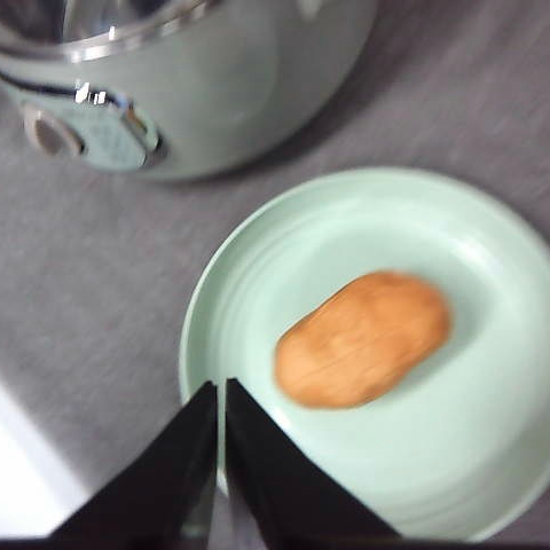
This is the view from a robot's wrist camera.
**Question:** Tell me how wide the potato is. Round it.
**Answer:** approximately 5 centimetres

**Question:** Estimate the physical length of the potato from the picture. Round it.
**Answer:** approximately 9 centimetres

